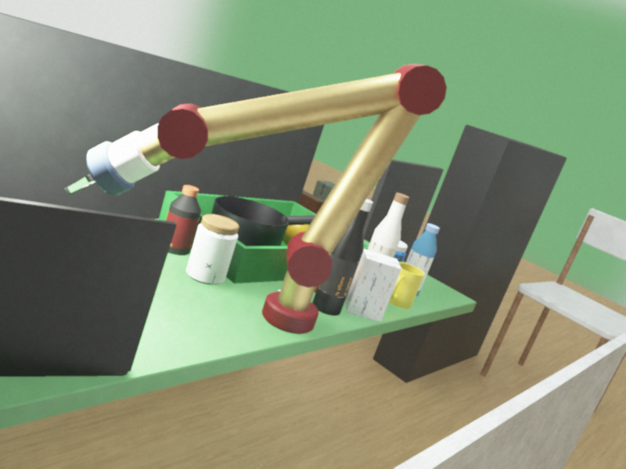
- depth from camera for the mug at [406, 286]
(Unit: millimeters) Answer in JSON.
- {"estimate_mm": 1250}
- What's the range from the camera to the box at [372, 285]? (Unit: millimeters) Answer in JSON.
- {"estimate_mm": 1124}
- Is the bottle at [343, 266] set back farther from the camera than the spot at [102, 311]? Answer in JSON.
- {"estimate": true}
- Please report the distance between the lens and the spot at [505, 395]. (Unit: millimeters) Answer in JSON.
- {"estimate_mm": 2493}
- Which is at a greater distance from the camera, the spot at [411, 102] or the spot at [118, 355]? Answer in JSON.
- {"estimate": "spot at [411, 102]"}
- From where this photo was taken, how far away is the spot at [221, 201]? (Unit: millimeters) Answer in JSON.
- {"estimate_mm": 1282}
